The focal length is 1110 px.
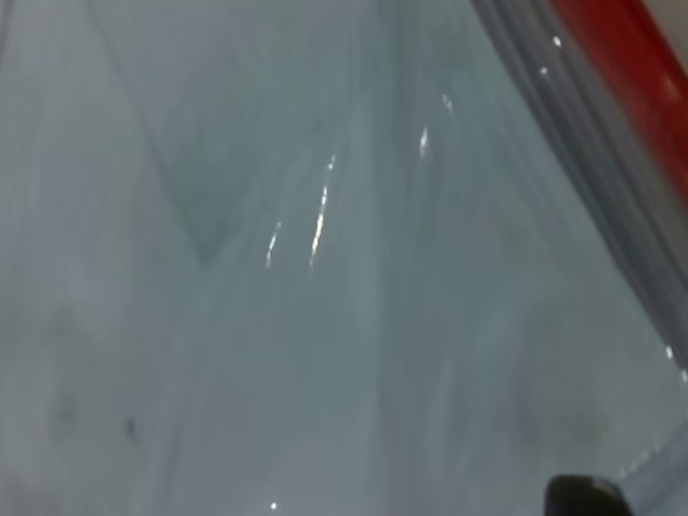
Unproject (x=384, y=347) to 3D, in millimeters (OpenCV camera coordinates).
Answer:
(8, 17, 216)

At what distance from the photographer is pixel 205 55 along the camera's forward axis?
256 mm

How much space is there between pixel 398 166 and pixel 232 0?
0.06 metres

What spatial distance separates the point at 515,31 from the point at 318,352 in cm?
7.5

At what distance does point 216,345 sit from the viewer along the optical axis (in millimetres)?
247

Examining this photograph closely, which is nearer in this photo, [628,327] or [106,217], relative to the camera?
[628,327]

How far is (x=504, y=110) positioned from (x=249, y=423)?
87 mm

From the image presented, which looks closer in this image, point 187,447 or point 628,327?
point 628,327

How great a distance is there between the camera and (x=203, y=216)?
0.25m

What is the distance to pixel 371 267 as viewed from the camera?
220 millimetres

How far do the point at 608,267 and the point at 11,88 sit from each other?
0.19 meters

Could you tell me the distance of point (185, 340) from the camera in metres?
0.25

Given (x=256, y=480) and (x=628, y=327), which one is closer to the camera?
(x=628, y=327)

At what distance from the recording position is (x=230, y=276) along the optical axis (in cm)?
24.5

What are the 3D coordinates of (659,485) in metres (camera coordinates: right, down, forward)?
(0.051, 0.037, 0.178)

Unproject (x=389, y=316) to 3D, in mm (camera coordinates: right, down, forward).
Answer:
(9, 11, 216)

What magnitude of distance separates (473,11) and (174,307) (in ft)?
0.32

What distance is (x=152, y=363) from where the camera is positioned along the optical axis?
0.852 feet

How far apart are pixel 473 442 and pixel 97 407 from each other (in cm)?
10.9

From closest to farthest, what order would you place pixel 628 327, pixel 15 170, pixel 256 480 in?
pixel 628 327 → pixel 256 480 → pixel 15 170

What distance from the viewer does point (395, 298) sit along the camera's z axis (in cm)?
21.5

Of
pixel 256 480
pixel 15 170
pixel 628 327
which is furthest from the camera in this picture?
pixel 15 170

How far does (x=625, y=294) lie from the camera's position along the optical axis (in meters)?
0.19
